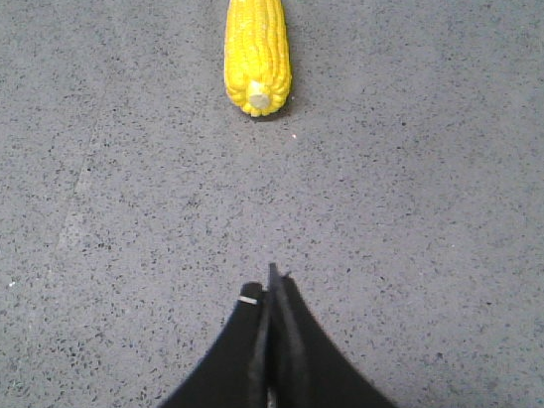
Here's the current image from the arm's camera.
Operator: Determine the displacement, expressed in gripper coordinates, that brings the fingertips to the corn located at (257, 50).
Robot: left 0.8cm; up 3.8cm; forward 26.8cm
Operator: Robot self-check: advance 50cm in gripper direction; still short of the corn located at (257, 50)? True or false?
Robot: false
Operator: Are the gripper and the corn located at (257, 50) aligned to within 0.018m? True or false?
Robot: false
